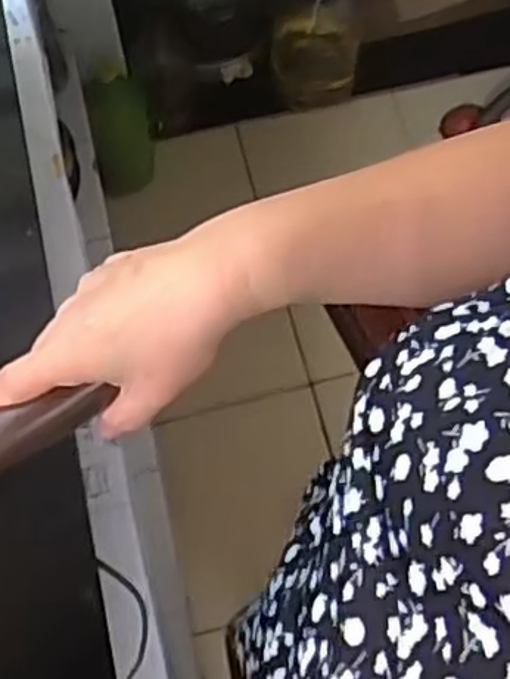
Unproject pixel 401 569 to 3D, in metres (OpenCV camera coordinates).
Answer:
(0.052, 0.079, 0.328)

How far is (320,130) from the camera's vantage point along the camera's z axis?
1625 millimetres

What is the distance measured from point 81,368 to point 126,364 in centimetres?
2.1

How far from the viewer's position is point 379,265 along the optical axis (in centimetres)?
40.3

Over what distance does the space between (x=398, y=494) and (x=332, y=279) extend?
0.360 ft

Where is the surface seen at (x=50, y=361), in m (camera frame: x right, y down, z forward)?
(-0.093, 0.009, 0.416)

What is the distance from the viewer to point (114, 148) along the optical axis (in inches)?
57.60

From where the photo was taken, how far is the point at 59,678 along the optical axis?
2.071 feet

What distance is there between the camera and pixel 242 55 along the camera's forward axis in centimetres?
151.3

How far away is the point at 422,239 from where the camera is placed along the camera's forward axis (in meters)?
0.402

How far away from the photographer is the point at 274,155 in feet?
5.440

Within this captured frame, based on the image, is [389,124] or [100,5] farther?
[389,124]

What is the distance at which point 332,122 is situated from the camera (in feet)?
5.302

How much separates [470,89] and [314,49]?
329mm

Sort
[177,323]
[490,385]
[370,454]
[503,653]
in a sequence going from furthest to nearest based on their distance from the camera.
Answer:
[177,323]
[370,454]
[490,385]
[503,653]

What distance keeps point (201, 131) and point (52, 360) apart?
1221 millimetres

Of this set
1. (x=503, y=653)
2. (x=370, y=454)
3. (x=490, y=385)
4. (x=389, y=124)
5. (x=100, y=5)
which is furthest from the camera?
(x=389, y=124)

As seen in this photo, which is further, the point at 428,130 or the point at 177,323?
the point at 428,130

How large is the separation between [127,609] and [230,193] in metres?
1.133

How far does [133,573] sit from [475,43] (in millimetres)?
1291

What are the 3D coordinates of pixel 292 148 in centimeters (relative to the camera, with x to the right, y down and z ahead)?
(7.1, -36.2, 165.1)

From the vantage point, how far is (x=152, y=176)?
1.616m

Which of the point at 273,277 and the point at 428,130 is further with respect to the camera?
the point at 428,130
